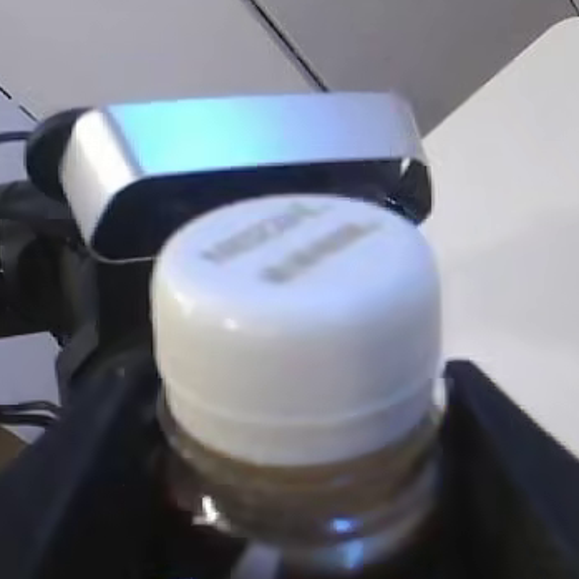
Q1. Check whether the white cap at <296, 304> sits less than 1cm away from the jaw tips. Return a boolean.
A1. false

